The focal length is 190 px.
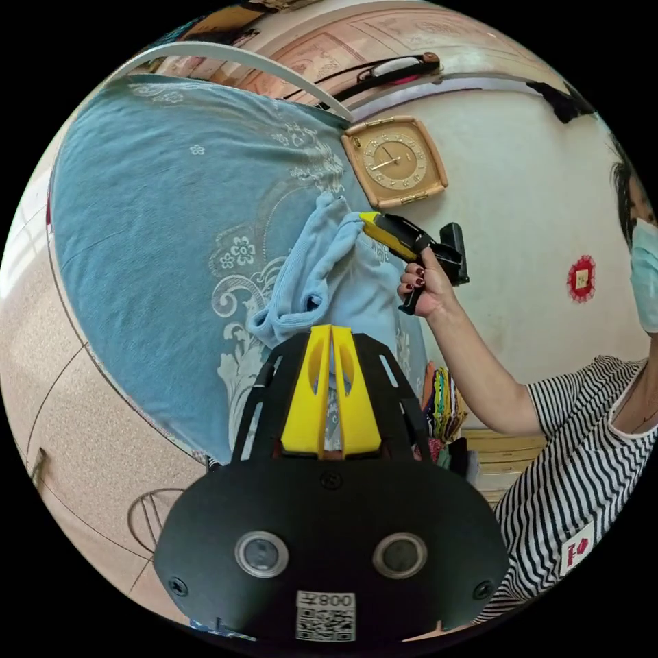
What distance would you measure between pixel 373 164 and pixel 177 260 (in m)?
1.13

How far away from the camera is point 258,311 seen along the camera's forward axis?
12.81 inches

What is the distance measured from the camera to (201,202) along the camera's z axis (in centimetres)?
23.3

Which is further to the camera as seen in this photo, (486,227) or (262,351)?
(486,227)

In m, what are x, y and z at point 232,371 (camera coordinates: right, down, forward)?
(-0.155, 0.062, 0.272)

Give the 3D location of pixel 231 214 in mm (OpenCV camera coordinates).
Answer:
(-185, -217, 284)

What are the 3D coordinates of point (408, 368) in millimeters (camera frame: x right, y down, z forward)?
(466, 219, 1099)

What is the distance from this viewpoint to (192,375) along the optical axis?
0.719 feet

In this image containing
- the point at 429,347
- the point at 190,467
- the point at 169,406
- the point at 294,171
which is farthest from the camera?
the point at 429,347

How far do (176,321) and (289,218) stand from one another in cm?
35.1

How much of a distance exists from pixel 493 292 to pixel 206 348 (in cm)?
166.1

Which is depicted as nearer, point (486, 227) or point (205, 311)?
point (205, 311)

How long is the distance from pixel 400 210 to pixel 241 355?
1.30m

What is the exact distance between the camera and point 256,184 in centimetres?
33.0

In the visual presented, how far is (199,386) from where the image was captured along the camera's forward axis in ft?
0.74

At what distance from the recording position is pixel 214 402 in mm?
240

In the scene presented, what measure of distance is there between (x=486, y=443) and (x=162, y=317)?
318.1 centimetres

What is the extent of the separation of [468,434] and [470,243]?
2.47 meters

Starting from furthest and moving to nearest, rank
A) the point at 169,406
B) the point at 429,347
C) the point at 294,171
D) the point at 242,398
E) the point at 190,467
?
the point at 429,347, the point at 190,467, the point at 294,171, the point at 242,398, the point at 169,406

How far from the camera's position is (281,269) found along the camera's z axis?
372mm

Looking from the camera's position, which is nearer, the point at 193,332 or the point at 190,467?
the point at 193,332

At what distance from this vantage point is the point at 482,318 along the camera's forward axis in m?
1.26

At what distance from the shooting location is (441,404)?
1.32 m
